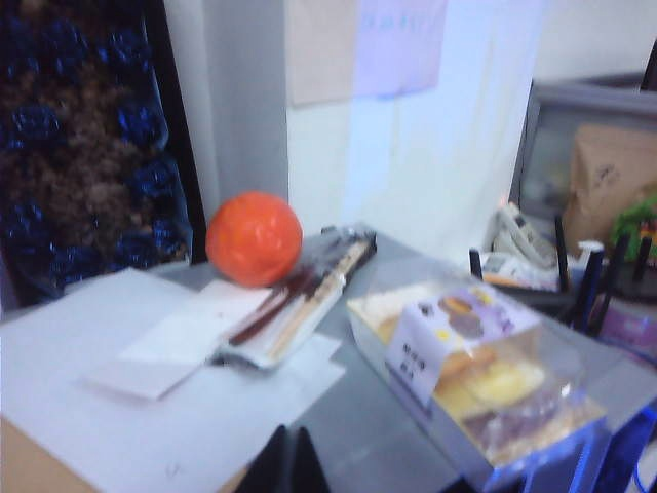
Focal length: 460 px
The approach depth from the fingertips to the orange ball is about 25 cm.
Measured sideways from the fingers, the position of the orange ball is 6 cm left.
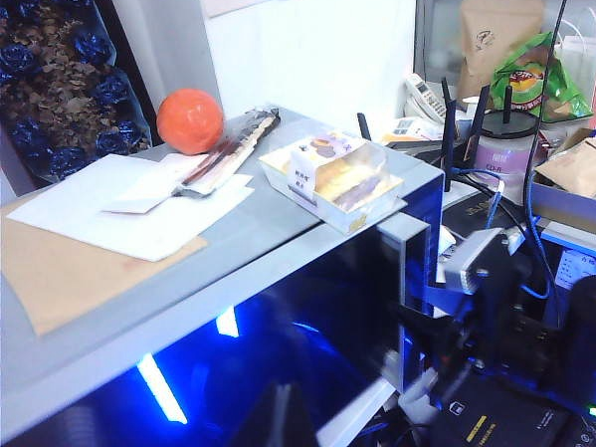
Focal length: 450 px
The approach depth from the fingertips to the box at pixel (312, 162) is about 31 cm.
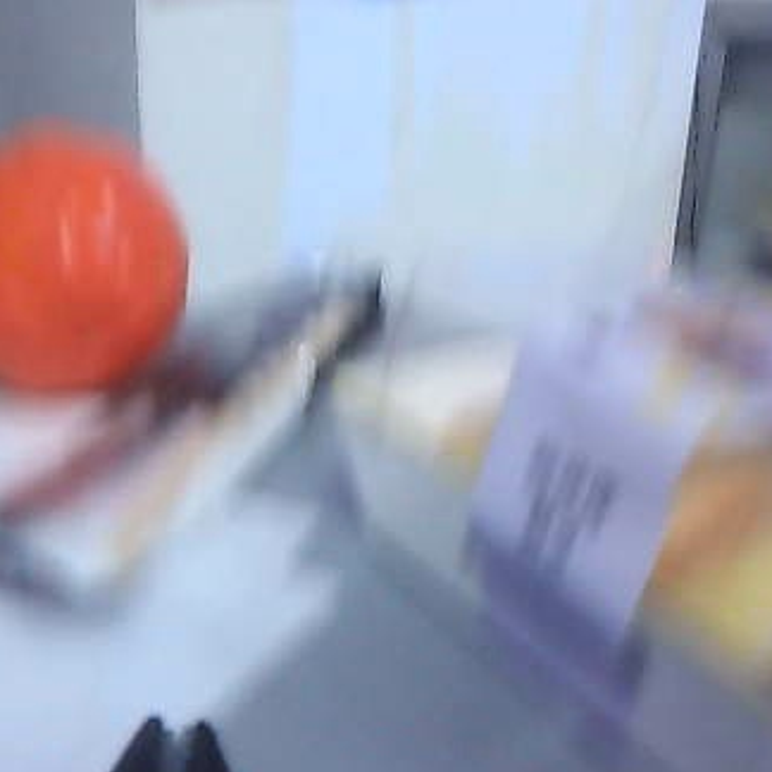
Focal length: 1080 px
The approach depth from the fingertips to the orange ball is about 19 cm.
